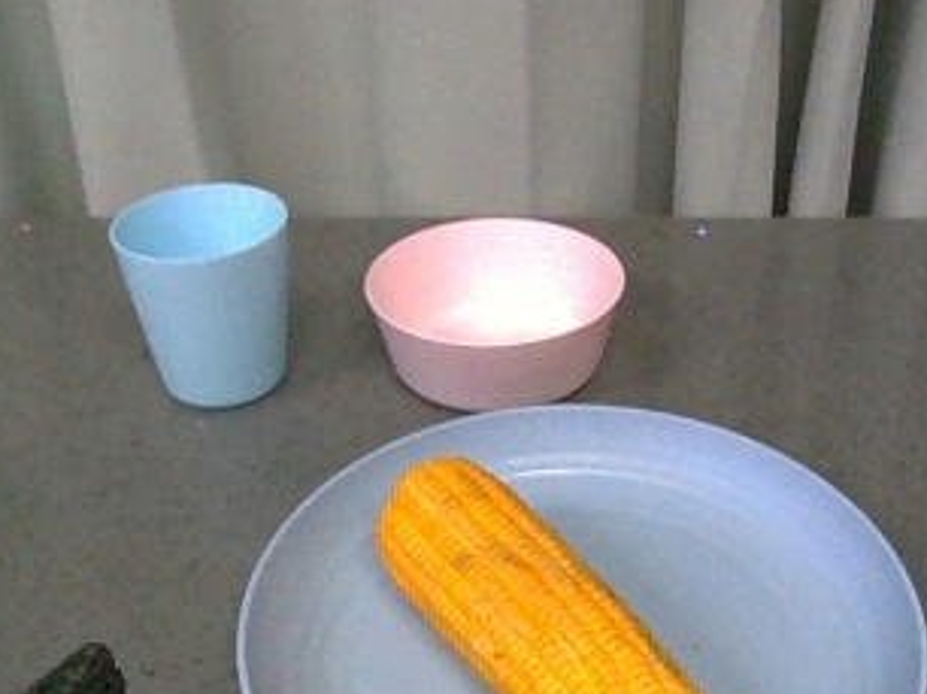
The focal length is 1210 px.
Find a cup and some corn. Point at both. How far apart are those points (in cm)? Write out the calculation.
Cup: at (165, 243), depth ~ 54.8 cm
Corn: at (507, 592), depth ~ 38.0 cm
Offset across the image ~ 20.5 cm
Depth offset = 54.8 - 38.0 = 16.8 cm
Distance = sqrt(offset across the image**2 + depth offset**2) = sqrt(20.5**2 + 16.8**2) = 26.5 cm
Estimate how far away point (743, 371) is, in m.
0.575
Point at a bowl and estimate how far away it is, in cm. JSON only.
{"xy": [495, 304], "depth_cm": 60.2}
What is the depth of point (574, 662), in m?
0.358
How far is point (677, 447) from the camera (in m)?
0.481
